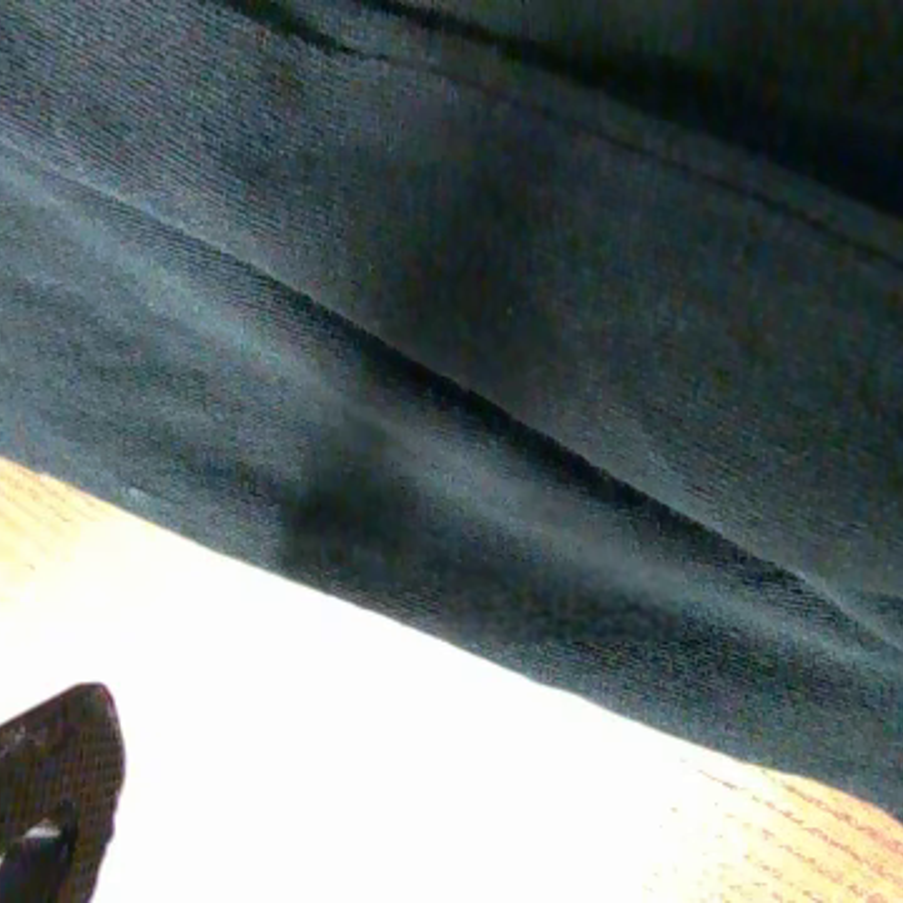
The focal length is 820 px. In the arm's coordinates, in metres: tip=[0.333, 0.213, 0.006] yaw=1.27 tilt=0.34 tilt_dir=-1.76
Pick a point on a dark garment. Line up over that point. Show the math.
Dark garment: at (763, 387)
Where the gripper would land: (574, 616)
Offset right in the image ≈ 0.021 m
Offset up in the image ≈ 0.041 m
Image right, in the arm's axes = (cos(yaw), sin(yaw)) = (cos(1.27), sin(1.27)) = (0.296, 0.955)
Image up, in the arm's axes = (-sin(yaw), cos(yaw)) = (-0.955, 0.296)
Move = offset right × image right + offset up × image up = 0.021 × (0.296, 0.955) + 0.041 × (-0.955, 0.296) = (-0.033, 0.032) m
New position = tip + move = (0.333, 0.213) + (-0.033, 0.032) = (0.300, 0.245) m
Distance to move = √((-0.033)² + 0.032²) = 0.046 m
Lined up before moving (within 0.02 m)? 0.046 ≥ 0.02, so no
